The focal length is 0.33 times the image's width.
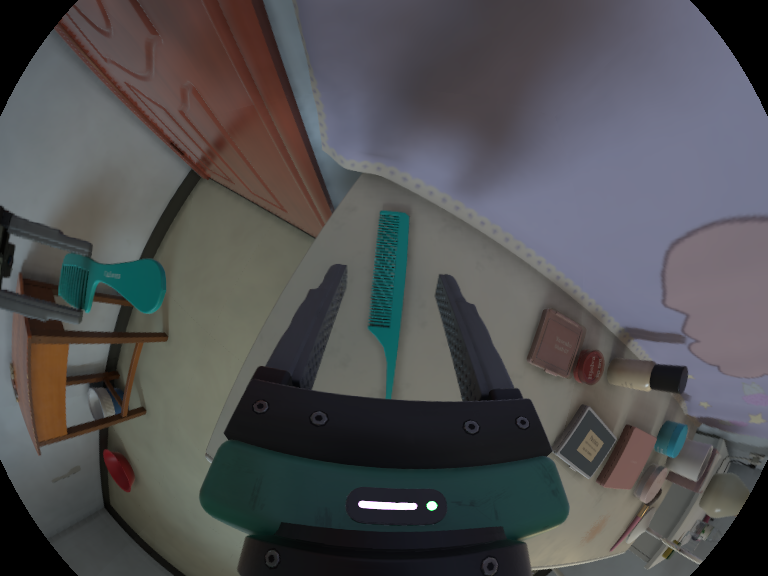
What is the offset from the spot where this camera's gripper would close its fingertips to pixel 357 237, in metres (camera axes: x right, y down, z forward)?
(-0.029, -0.040, 0.052)

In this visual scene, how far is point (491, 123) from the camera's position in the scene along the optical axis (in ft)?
0.38

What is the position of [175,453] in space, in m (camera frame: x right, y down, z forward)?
(-1.130, 0.897, 0.827)

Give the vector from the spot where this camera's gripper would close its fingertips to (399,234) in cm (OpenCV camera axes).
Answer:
(0.8, -4.2, 4.9)

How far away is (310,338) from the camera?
3.74 inches

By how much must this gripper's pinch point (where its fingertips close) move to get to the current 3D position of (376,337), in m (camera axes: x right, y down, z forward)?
(-0.012, 0.046, 0.037)

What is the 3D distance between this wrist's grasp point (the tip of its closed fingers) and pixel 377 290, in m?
0.05

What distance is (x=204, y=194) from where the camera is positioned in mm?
1019

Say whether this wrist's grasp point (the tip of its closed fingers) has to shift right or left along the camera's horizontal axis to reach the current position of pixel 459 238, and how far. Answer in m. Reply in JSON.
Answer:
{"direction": "right", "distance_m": 0.064}

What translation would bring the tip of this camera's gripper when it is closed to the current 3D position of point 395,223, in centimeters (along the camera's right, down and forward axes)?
(0.5, -5.2, 5.1)

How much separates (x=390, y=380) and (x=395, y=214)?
14.4cm

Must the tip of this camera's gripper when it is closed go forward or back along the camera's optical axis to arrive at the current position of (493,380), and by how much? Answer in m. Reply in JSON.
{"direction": "back", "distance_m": 0.088}

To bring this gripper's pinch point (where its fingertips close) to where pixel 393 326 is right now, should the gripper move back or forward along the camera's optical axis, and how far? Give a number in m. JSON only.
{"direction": "forward", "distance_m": 0.039}

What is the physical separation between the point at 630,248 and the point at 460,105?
0.501 ft

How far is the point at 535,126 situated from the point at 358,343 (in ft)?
0.66

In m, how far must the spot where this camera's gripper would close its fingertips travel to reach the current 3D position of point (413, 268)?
0.05

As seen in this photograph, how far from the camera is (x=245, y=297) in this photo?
95.6 centimetres

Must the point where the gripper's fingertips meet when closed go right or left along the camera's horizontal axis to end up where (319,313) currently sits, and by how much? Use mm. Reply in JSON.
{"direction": "left", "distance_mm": 34}

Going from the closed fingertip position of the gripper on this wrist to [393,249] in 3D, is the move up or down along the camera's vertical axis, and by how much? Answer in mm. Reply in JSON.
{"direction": "up", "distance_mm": 28}

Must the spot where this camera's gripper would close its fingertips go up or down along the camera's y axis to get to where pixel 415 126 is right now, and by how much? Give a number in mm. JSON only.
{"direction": "up", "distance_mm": 97}
